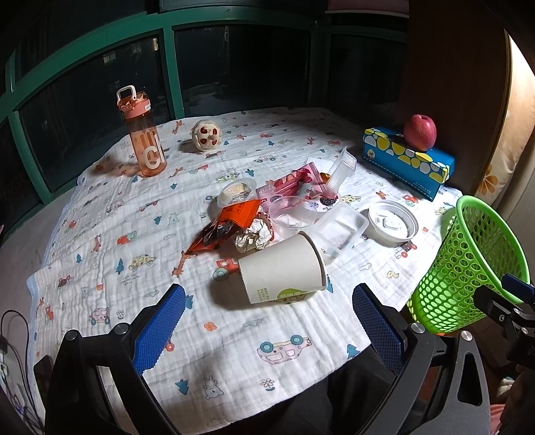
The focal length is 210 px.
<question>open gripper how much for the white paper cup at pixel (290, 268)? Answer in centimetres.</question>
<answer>5.9 cm</answer>
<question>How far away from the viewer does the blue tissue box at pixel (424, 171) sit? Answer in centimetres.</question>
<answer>33.0 cm</answer>
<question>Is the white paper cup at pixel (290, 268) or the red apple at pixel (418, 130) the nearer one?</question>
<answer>the white paper cup</answer>
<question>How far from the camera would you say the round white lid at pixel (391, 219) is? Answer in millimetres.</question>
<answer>314 mm</answer>
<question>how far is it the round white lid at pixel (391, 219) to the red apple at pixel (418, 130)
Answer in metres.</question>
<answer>0.216 m</answer>
